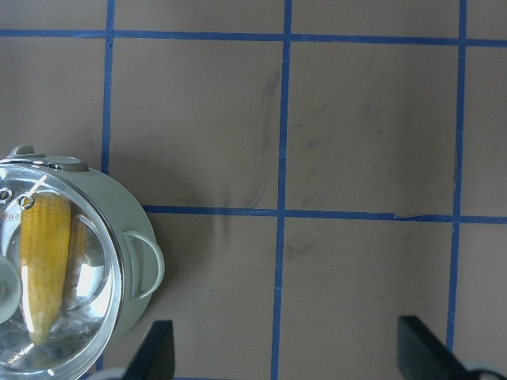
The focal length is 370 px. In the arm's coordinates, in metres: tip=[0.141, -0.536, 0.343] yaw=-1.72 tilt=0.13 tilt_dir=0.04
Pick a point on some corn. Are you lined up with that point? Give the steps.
Corn: pixel (46, 221)
Spot straight below the gripper: (271, 240)
Offset right in the picture ≈ -0.253 m
Offset up in the picture ≈ 0.037 m
Picture right, in the arm's axes = (cos(yaw), sin(yaw)) = (cos(-1.72), sin(-1.72)) = (-0.149, -0.989)
Picture up, in the arm's axes = (-sin(yaw), cos(yaw)) = (0.989, -0.149)
Move = offset right × picture right + offset up × picture up = -0.253 × (-0.149, -0.989) + 0.037 × (0.989, -0.149) = (0.074, 0.245) m
Goal = tip + move = (0.141, -0.536) + (0.074, 0.245) = (0.215, -0.291) m
Distance to move = √(0.074² + 0.245²) = 0.256 m
Lined up (within 0.02 m)? 0.256 ≥ 0.02, so no
